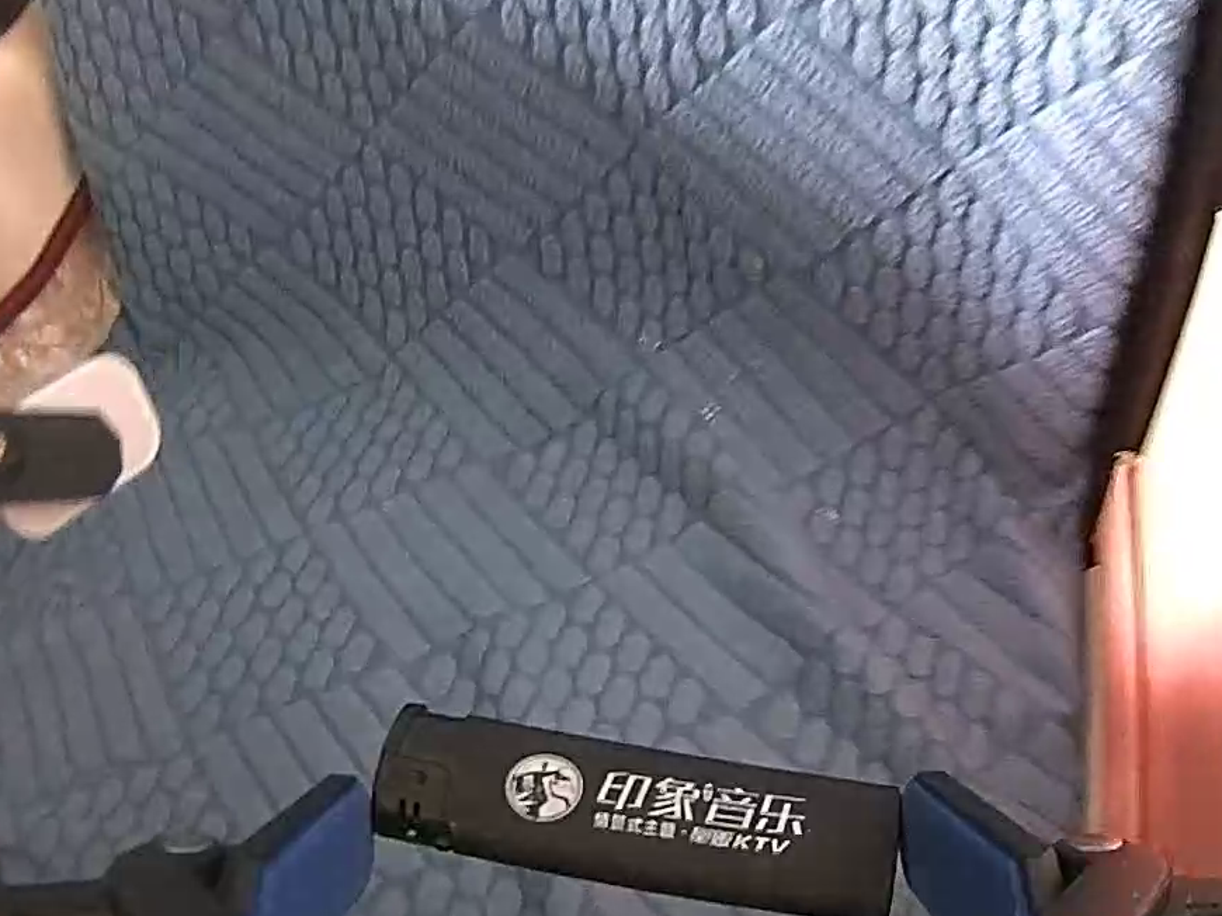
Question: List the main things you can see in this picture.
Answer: Gripper jaws, a lighter, patterned fabric, part of a person's arm or leg, a pale object with a dark strip

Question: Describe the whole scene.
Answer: A gripper with two padded jaws has a black lighter with white Chinese lettering and a round logo between them, over grey-blue quilted fabric. At the left edge there is some bare skin with a dark red cord, and a pale object with a dark strip across it. On the right, a dark edge borders a brightly lit, reddish area.

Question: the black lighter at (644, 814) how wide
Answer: 0.018 m wide.

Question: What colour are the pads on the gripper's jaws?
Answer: Blue

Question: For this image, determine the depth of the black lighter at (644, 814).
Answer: About 0.128 m.

